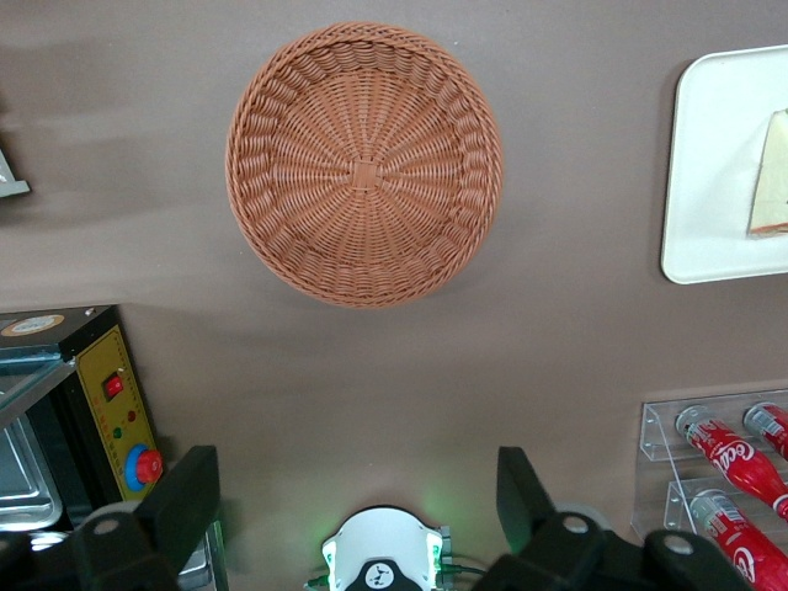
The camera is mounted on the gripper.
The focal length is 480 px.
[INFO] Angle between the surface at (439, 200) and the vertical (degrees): 85
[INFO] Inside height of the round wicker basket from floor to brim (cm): 5
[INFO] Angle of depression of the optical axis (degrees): 70
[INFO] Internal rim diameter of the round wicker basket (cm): 28
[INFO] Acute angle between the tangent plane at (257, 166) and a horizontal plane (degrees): 54
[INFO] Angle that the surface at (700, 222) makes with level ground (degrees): 0
